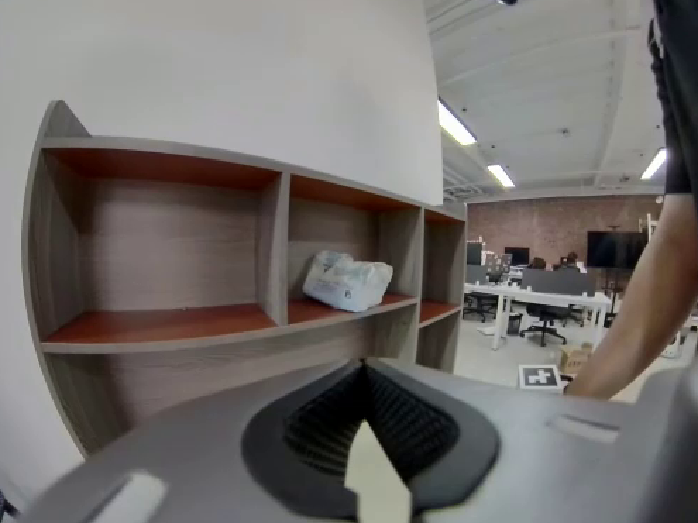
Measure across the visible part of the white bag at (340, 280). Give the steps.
Physical size ≈ 15.5 cm
Endpoints: (307, 272), (385, 292)
Size in pixels = √((385 - 307)² + (292 - 272)²) = 81 px
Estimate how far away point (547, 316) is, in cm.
230.3
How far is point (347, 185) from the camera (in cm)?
32.0
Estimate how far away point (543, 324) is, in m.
2.42
